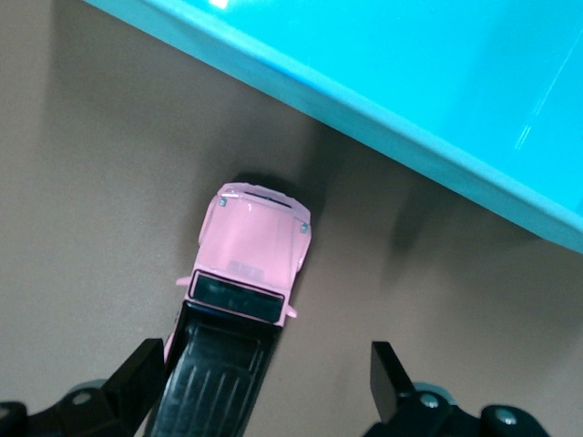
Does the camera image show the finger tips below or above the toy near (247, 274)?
below

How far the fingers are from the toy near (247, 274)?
3.7 cm

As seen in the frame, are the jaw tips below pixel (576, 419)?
no

